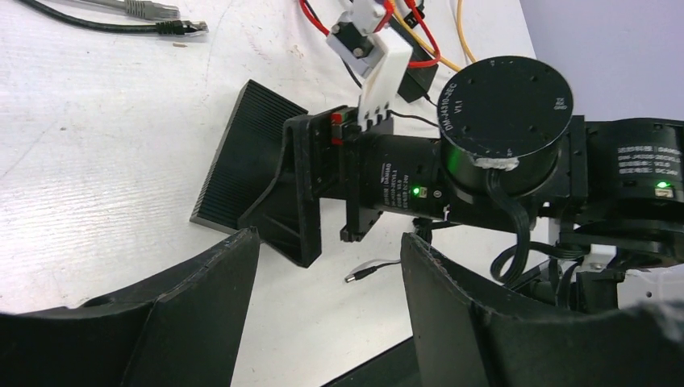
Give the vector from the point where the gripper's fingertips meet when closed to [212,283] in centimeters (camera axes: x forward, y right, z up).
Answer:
(-5.0, -3.1, -0.8)

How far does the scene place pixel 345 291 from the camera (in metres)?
0.371

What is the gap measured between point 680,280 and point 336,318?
1.181ft

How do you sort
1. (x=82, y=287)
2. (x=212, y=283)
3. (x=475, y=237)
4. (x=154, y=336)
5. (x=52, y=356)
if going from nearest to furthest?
(x=52, y=356) → (x=154, y=336) → (x=212, y=283) → (x=82, y=287) → (x=475, y=237)

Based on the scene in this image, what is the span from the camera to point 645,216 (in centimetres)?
17.4

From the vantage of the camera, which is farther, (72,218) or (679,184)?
(72,218)

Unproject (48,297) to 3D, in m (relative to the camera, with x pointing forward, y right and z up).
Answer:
(0.240, -0.203, -0.070)

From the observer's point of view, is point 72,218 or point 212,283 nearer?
point 212,283

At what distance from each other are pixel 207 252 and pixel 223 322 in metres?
0.023

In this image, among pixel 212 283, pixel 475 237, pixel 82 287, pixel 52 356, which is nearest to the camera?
pixel 52 356

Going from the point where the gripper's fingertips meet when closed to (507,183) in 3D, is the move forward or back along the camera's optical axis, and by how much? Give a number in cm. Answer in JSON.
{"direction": "forward", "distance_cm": 2.0}

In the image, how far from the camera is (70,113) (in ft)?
0.876

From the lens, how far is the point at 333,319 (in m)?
0.357

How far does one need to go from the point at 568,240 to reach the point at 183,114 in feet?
1.015

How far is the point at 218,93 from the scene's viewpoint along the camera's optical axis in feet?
1.098

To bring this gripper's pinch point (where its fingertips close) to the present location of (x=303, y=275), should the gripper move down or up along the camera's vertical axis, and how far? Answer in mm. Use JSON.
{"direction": "down", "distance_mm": 60}

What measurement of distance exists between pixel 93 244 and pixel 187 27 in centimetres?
20.5

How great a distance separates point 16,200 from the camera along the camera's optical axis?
24.1 centimetres

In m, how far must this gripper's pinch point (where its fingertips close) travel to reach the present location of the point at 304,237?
0.082

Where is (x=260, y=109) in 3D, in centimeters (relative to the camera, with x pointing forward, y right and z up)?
(32.7, -7.5, 8.3)

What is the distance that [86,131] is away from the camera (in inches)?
10.64

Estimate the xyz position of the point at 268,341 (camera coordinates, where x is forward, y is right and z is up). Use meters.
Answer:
(0.317, -0.065, -0.131)

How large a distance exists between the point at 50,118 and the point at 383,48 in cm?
25.1

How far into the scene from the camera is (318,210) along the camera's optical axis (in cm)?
23.4

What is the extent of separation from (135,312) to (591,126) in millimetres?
232

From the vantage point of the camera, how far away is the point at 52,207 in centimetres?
25.1

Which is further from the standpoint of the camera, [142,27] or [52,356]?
[142,27]
